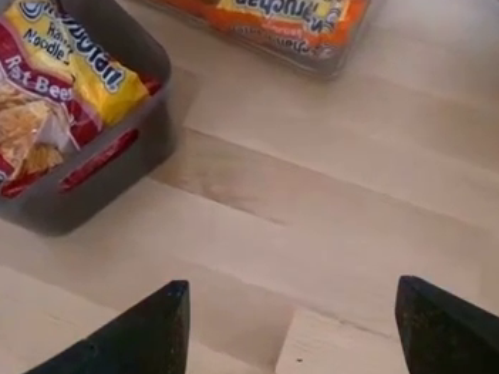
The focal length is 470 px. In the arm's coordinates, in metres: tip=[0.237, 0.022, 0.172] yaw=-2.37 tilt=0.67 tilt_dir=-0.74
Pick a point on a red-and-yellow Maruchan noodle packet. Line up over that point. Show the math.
Red-and-yellow Maruchan noodle packet: pixel (30, 88)
Going straight down, the gripper lands at: (284, 341)
Offset right in the picture ≈ -0.149 m
Offset up in the picture ≈ 0.139 m
Picture right, in the arm's axes = (cos(yaw), sin(yaw)) = (cos(-2.37), sin(-2.37)) = (-0.717, -0.697)
Picture up, in the arm's axes = (-sin(yaw), cos(yaw)) = (0.697, -0.717)
Move = offset right × picture right + offset up × picture up = -0.149 × (-0.717, -0.697) + 0.139 × (0.697, -0.717) = (0.204, 0.004) m
Target = tip + move = (0.237, 0.022) + (0.204, 0.004) = (0.441, 0.026) m
Distance to move = √(0.204² + 0.004²) = 0.204 m
Lined up to begin with (within 0.02 m)? 0.204 ≥ 0.02, so no
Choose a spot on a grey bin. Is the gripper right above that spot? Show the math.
Grey bin: pixel (49, 209)
Going straight down, the gripper lands at: (284, 341)
Offset right in the picture ≈ -0.144 m
Offset up in the picture ≈ 0.074 m
Picture right, in the arm's axes = (cos(yaw), sin(yaw)) = (cos(-2.37), sin(-2.37)) = (-0.717, -0.697)
Picture up, in the arm's axes = (-sin(yaw), cos(yaw)) = (0.697, -0.717)
Move = offset right × picture right + offset up × picture up = -0.144 × (-0.717, -0.697) + 0.074 × (0.697, -0.717) = (0.155, 0.047) m
Target = tip + move = (0.237, 0.022) + (0.155, 0.047) = (0.392, 0.069) m
Distance to move = √(0.155² + 0.047²) = 0.162 m
Lined up (within 0.02 m)? 0.162 ≥ 0.02, so no
